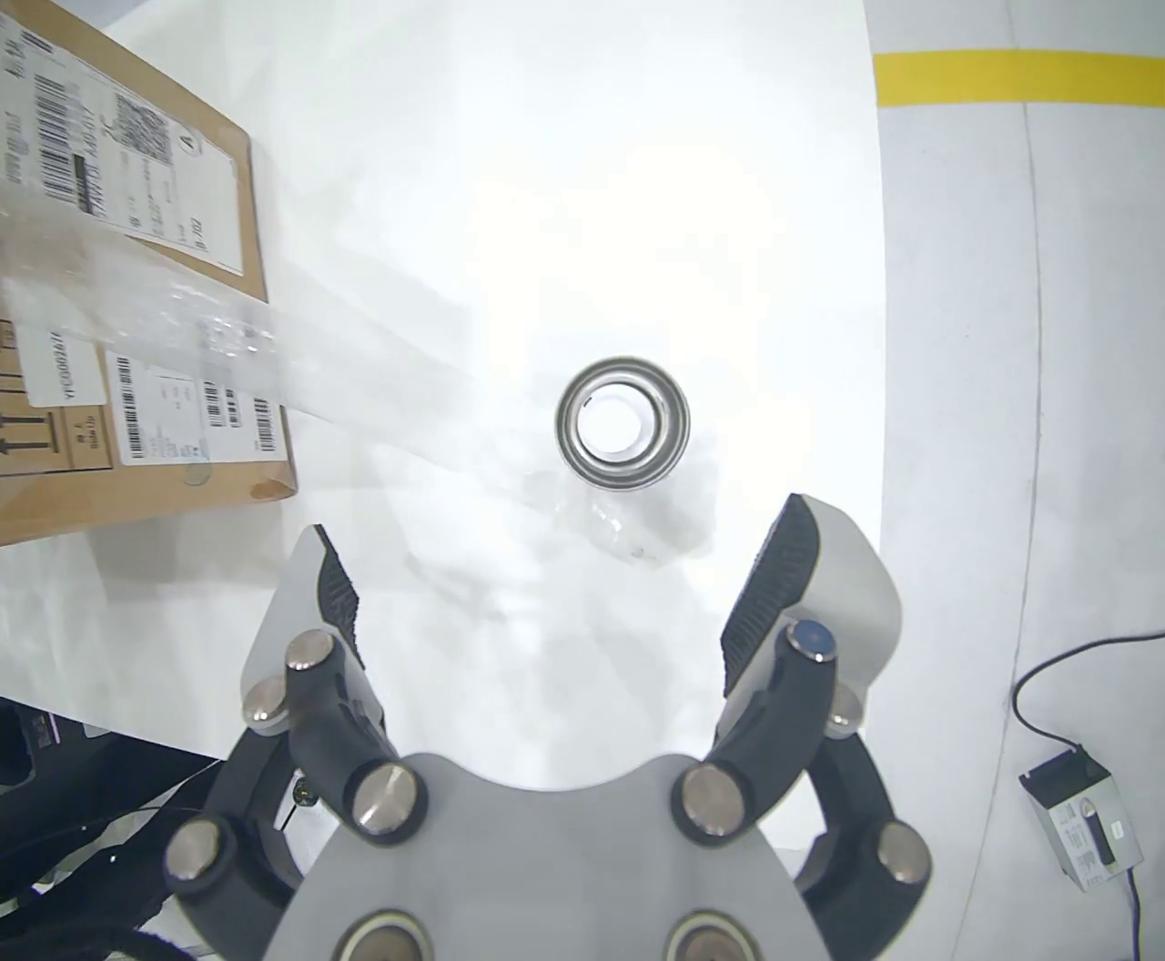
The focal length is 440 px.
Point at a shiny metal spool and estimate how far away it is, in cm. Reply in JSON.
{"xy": [661, 441], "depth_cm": 14.0}
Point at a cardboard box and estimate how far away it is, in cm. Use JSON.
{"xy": [103, 439], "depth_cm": 18.0}
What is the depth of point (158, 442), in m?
0.203
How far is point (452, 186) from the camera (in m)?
0.241
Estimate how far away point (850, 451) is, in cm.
21.5
